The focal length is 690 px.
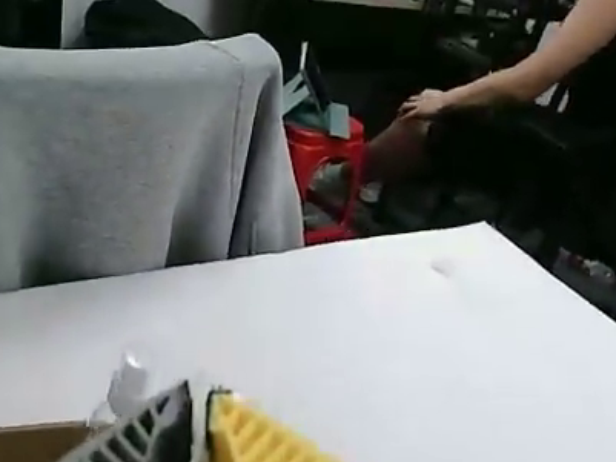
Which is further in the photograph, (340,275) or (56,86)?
(340,275)

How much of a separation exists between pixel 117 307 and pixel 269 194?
0.552 feet

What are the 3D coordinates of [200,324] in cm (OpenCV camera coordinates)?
(-8.4, 7.3, 53.3)

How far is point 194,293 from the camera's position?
56.3 cm

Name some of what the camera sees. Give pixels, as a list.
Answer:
- red stool [331,155]

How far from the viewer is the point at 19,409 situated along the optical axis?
0.435m

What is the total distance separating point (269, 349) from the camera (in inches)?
20.66

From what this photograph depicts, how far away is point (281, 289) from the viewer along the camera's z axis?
23.39 inches

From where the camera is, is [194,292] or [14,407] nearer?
[14,407]

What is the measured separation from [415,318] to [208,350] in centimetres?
18.4

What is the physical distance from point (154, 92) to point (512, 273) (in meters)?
0.382

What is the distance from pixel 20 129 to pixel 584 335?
488 millimetres

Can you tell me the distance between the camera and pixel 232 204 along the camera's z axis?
0.602 m

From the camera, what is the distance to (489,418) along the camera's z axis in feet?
1.652

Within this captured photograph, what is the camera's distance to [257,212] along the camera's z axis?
2.018 feet

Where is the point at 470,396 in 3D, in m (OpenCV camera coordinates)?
(0.120, 0.123, 0.521)

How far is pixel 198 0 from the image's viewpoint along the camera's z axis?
218.7 cm
